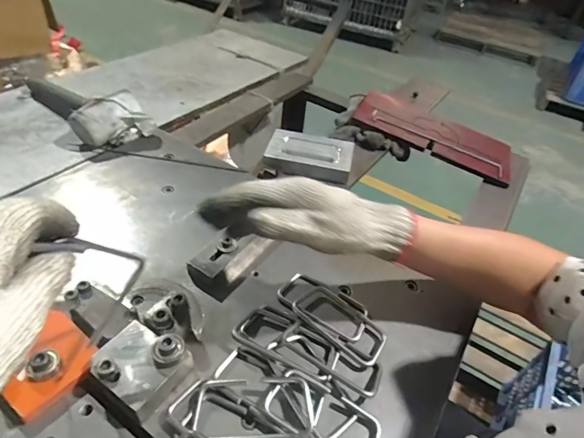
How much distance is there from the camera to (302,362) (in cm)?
38.5

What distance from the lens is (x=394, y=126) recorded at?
29.85 inches

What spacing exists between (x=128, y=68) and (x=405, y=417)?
92.4 centimetres

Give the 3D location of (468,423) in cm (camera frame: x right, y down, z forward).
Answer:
(28.0, 32.4, 60.9)

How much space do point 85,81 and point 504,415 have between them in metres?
1.406

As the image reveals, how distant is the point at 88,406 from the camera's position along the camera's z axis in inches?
13.65

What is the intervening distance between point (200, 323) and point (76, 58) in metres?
1.181

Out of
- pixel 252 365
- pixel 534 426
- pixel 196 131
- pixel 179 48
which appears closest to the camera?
pixel 534 426

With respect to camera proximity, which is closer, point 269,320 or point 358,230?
point 358,230

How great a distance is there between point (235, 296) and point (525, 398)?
0.945 metres

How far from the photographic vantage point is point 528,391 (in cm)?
101.5

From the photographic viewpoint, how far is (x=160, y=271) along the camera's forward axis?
0.462 meters

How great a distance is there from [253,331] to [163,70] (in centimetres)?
74.8

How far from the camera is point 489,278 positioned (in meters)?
0.392

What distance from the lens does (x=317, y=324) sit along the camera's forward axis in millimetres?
422

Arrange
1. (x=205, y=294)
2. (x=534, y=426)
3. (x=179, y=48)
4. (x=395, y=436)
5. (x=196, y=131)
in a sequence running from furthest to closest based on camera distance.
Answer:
(x=179, y=48), (x=196, y=131), (x=205, y=294), (x=395, y=436), (x=534, y=426)

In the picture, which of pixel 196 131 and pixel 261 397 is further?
pixel 196 131

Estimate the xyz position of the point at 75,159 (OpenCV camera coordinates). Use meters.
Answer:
(-0.346, -0.095, 0.621)

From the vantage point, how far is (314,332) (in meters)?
0.414

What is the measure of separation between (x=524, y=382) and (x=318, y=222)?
106.7cm

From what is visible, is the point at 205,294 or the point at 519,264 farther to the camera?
the point at 205,294

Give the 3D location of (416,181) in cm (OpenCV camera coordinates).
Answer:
(25.8, -7.8, 79.9)

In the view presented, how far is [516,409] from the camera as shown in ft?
3.329
